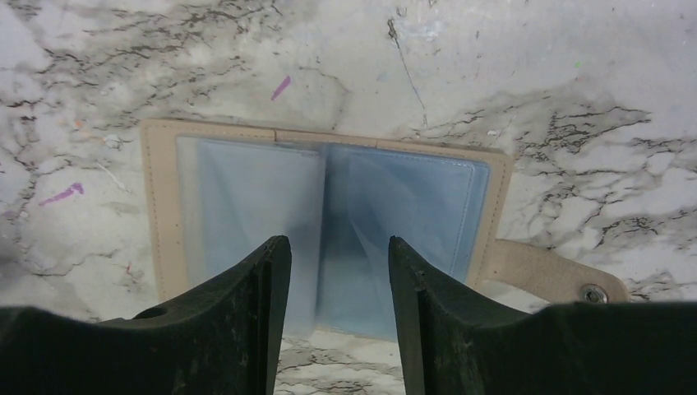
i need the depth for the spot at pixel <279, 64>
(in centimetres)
14.5 centimetres
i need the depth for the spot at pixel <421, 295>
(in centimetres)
8.5 centimetres
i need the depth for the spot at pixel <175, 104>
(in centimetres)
15.3 centimetres
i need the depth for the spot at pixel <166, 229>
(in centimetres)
17.5 centimetres
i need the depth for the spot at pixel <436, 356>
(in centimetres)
6.7 centimetres
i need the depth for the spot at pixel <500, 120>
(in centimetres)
14.8 centimetres
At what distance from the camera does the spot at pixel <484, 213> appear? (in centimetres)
16.3 centimetres
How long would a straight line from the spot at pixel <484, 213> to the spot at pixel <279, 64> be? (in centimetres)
11.1 centimetres
